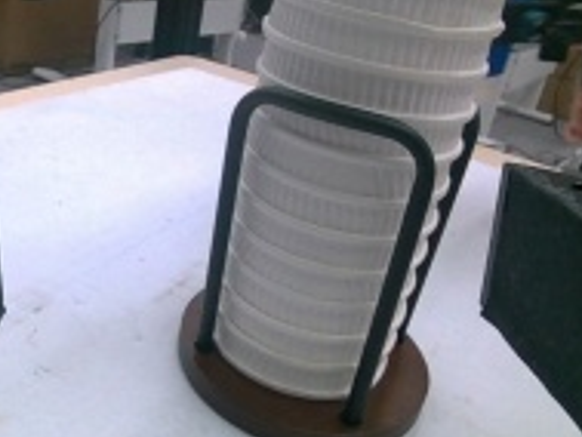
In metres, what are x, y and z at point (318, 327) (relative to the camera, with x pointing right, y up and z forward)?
(0.009, -0.040, 0.250)

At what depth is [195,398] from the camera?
265 mm

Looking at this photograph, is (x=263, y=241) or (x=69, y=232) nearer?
(x=263, y=241)

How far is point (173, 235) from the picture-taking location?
378mm

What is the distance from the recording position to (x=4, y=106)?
50.3 centimetres

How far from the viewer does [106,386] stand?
0.258 m

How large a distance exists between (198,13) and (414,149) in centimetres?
138.7

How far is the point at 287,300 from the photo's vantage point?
247 millimetres

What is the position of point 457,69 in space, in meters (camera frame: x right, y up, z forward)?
(0.050, 0.047, 0.216)

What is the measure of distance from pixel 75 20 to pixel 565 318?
279.7 centimetres

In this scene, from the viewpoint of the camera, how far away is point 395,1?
0.661 ft

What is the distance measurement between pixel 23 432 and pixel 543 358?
0.192 metres

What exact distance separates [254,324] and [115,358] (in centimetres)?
6.4

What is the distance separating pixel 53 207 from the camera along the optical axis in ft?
1.226

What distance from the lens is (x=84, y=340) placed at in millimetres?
280

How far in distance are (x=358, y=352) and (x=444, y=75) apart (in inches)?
4.16

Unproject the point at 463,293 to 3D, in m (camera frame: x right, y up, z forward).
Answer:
(0.092, -0.041, 0.389)

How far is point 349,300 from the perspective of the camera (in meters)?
0.245

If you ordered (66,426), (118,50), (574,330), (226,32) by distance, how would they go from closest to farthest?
1. (574,330)
2. (66,426)
3. (118,50)
4. (226,32)

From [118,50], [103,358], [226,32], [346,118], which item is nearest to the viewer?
[346,118]

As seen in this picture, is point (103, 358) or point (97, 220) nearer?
point (103, 358)

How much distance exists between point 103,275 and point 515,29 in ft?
0.858

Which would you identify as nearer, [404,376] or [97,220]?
[404,376]
